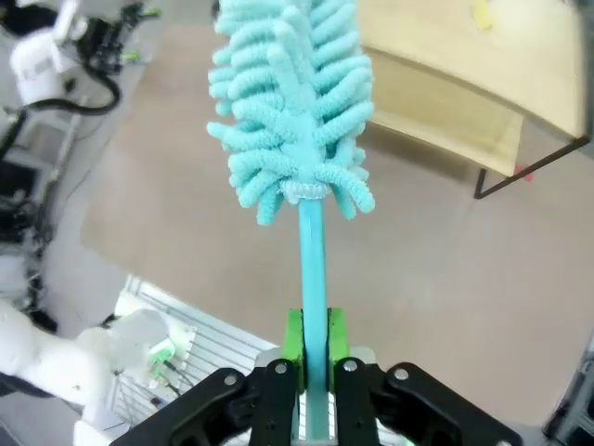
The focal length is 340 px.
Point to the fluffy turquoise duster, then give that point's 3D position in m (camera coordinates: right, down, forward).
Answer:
(295,122), at (0.000, -0.035, 0.103)

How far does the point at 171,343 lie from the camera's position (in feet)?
2.561

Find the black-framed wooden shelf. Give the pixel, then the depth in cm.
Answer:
(445, 56), 25.9 cm

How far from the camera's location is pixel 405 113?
1.447 ft

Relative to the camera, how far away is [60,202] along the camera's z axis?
184.5cm

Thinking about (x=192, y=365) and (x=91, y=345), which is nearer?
(x=91, y=345)

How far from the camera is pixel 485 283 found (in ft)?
1.820

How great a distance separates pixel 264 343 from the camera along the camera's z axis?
0.758 m

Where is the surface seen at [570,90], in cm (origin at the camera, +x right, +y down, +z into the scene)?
(27.9, -14.3, 23.5)

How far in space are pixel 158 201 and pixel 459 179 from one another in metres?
0.615

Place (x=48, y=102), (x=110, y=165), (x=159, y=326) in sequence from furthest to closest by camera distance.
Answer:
(x=159, y=326) → (x=110, y=165) → (x=48, y=102)

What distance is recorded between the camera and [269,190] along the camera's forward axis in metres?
0.116

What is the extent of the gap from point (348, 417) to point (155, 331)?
0.787 m

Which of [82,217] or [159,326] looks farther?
[82,217]

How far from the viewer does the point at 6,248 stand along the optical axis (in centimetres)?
154.3

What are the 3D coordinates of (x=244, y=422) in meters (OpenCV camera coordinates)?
(-0.017, 0.063, 0.097)

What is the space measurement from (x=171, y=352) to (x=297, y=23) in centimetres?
83.8

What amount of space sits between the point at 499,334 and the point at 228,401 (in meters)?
0.628

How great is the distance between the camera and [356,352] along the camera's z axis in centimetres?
11.6
